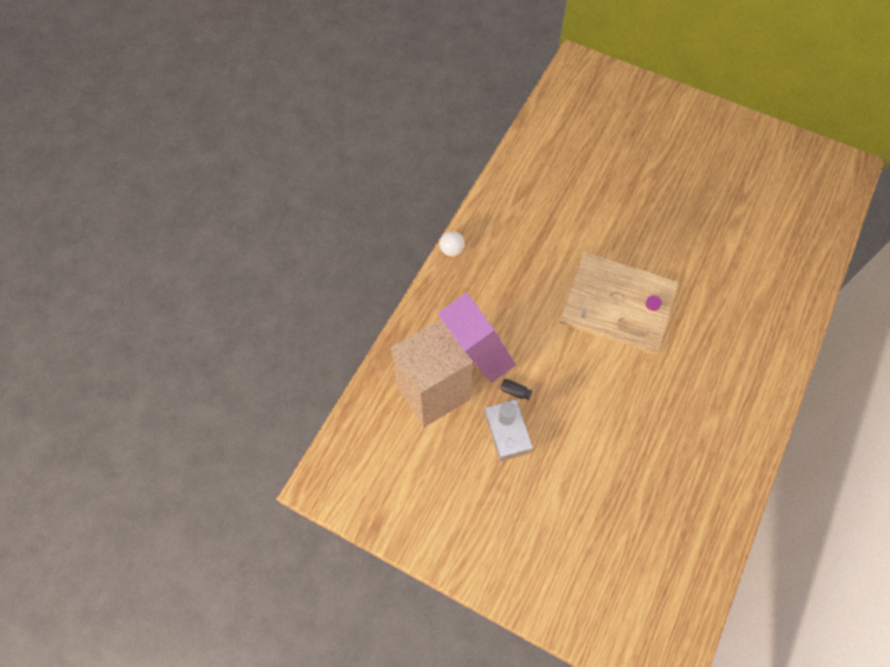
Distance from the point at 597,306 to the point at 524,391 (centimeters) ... 19.9
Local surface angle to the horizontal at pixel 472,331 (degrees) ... 16
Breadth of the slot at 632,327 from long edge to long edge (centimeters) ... 2.7
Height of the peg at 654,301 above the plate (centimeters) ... 1.0
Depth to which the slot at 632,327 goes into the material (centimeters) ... 0.9
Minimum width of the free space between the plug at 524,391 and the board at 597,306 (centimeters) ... 13.1
